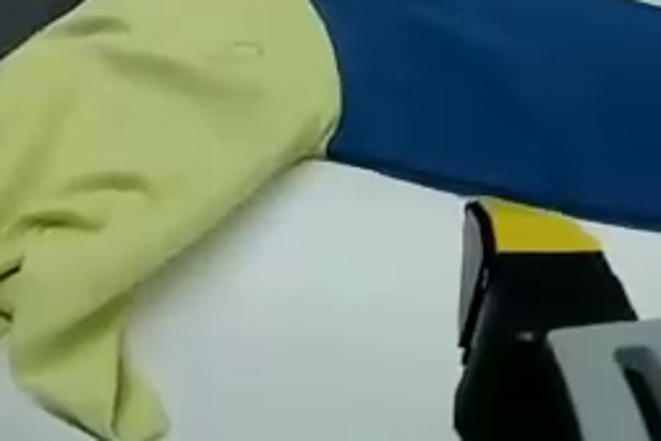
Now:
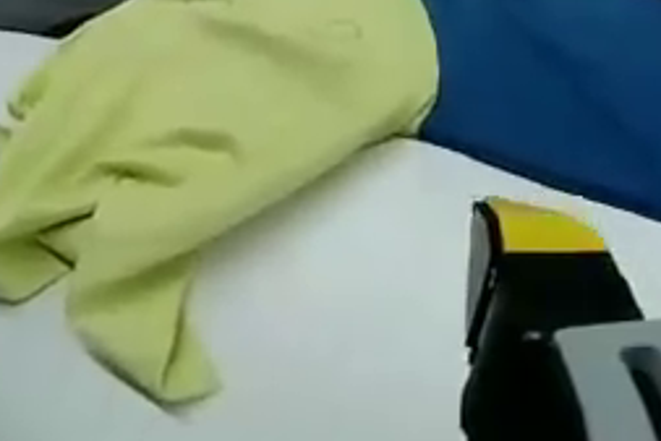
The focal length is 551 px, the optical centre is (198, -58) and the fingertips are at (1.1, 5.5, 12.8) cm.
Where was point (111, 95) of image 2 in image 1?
[26, 141]
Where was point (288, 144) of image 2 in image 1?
[203, 177]
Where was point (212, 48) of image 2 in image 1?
[118, 81]
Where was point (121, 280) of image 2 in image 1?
[59, 331]
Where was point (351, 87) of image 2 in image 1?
[258, 110]
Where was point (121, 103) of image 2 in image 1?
[36, 148]
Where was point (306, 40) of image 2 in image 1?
[209, 65]
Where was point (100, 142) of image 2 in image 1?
[21, 192]
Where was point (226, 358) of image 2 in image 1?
[170, 398]
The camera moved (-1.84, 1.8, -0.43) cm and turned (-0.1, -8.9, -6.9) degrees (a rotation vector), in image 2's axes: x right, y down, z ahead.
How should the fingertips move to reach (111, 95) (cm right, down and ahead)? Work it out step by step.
Match in image 1: (26, 141)
Lens distortion: too large to triangulate
Depth by eye ≈ 35.8 cm
Right of the camera ≈ -5.9 cm
Down from the camera ≈ 10.3 cm
From the fingertips = (right, down, depth) - fingertips = (-5.9, 10.3, 35.8) - (1.1, 5.5, 12.8) = (-7.0, 4.8, 23.0) cm
Between the fingers? no
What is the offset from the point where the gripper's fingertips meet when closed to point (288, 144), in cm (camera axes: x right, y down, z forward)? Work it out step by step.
Match in image 1: (203, 177)
Lens distortion: too large to triangulate
Depth by eye ≈ 25.7 cm
Right of the camera ≈ 4.5 cm
Down from the camera ≈ 10.0 cm
From the fingertips = (right, down, depth) - fingertips = (4.5, 10.0, 25.7) - (1.1, 5.5, 12.8) = (3.4, 4.5, 12.9) cm
Between the fingers? no
